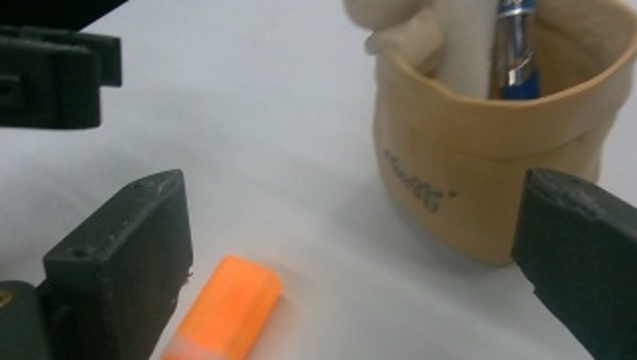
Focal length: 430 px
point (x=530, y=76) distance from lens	0.15 meters
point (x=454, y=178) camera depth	0.13 meters
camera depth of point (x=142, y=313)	0.08 meters
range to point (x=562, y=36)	0.15 meters
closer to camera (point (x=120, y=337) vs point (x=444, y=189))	Point (x=120, y=337)
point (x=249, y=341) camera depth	0.15 meters
